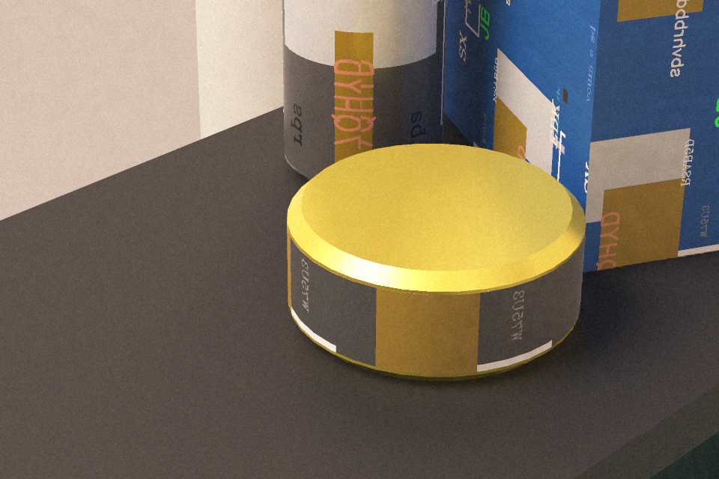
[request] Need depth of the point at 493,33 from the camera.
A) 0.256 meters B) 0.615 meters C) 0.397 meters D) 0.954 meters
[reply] B) 0.615 meters
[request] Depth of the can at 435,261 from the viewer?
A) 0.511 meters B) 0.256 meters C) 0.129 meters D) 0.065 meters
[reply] A) 0.511 meters
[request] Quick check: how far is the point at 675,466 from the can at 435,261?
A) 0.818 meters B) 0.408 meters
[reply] B) 0.408 meters
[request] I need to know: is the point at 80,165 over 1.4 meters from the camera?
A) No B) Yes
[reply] B) Yes
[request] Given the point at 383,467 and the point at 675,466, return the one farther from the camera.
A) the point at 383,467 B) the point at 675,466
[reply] B) the point at 675,466
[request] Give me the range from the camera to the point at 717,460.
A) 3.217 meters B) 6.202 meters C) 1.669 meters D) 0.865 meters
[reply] D) 0.865 meters
